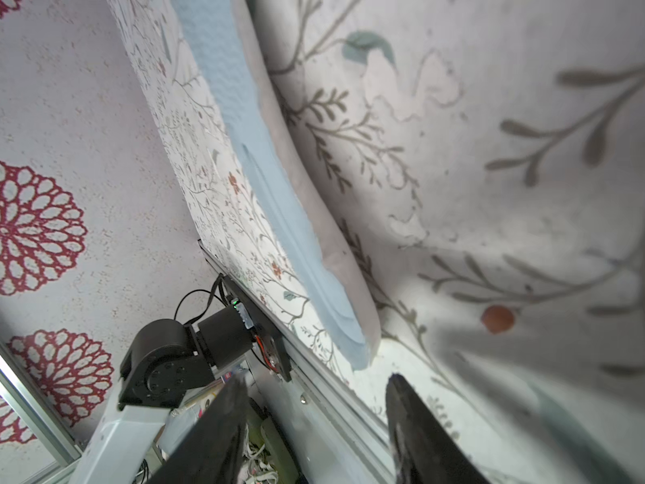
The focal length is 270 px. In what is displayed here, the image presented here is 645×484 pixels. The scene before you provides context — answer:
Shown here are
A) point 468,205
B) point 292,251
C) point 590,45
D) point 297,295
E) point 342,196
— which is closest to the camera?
point 590,45

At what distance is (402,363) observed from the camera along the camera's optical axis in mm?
122

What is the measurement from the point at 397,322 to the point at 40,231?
24.75 inches

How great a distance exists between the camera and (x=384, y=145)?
3.30 inches

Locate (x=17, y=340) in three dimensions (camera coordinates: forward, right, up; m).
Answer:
(0.468, -0.540, -0.162)

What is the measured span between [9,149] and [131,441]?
470 mm

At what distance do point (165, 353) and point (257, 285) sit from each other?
0.362 ft

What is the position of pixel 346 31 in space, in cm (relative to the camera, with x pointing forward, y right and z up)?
(7.9, 0.7, 5.8)

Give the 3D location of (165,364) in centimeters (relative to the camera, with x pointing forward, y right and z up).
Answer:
(27.4, -16.1, -11.6)

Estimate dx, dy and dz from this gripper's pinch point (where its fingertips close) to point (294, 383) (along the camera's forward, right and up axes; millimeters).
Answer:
(214, -31, -101)

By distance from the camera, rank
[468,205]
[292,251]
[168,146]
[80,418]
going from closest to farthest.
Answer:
1. [468,205]
2. [292,251]
3. [168,146]
4. [80,418]

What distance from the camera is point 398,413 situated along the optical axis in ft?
0.273

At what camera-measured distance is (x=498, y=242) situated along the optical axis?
67 mm

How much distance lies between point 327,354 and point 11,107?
0.608 m

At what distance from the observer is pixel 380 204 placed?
0.095 metres

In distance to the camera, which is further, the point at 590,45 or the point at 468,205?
the point at 468,205

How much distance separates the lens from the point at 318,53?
91 mm

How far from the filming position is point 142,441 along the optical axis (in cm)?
29.9

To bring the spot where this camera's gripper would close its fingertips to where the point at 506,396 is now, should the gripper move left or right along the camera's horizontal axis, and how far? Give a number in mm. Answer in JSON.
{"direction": "right", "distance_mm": 57}

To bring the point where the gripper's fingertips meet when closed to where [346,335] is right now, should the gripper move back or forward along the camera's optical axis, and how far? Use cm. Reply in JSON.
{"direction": "forward", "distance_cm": 3.7}

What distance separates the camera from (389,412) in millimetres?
93

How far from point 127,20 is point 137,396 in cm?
42.4

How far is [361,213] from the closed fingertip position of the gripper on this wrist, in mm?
62

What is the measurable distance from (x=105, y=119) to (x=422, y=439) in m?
0.642

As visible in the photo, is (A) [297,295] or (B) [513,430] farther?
(A) [297,295]

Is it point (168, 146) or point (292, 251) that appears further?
point (168, 146)

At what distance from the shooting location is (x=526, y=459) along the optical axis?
86 mm
